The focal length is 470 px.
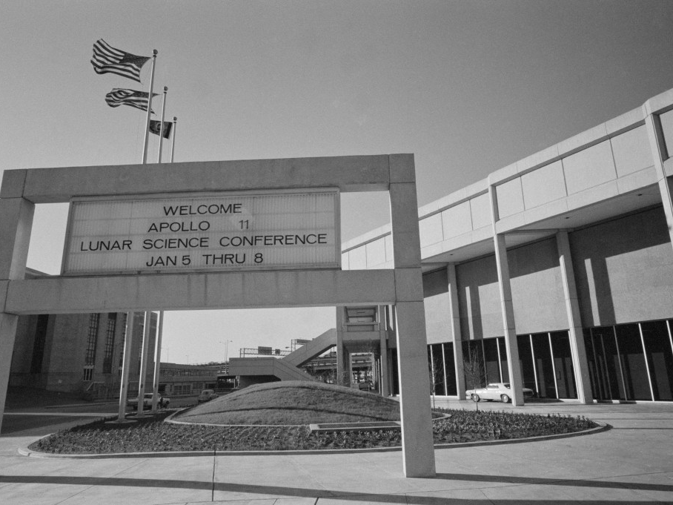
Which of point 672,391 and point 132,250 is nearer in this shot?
point 132,250

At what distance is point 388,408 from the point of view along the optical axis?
1897 centimetres

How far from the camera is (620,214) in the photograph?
1093 inches

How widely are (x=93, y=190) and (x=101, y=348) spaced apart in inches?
2770

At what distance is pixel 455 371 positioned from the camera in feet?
126

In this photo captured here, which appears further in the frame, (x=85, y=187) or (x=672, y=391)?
(x=672, y=391)

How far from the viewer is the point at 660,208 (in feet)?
85.7

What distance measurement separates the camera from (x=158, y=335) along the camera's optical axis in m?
27.2

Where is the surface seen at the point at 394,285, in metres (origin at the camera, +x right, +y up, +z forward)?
(1.24, -0.70, 10.16)

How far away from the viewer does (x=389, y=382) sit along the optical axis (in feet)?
145

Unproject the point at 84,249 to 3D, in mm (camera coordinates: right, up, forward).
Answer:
(-5907, 70, 10961)

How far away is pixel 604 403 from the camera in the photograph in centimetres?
2762

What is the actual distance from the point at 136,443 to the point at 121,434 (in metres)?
2.57

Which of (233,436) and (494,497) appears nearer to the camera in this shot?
(494,497)

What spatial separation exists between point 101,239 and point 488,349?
102ft

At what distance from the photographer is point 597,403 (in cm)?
2786

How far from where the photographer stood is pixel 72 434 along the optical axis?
16029mm

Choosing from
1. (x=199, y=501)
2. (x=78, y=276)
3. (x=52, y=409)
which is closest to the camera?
(x=199, y=501)

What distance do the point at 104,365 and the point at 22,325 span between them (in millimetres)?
15168

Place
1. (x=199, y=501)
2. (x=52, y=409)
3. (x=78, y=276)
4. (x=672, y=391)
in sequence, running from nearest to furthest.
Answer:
1. (x=199, y=501)
2. (x=78, y=276)
3. (x=672, y=391)
4. (x=52, y=409)

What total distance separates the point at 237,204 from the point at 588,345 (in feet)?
87.8

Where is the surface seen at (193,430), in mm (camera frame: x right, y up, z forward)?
(-4824, -5977, 15799)

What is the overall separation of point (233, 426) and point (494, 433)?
27.8 feet
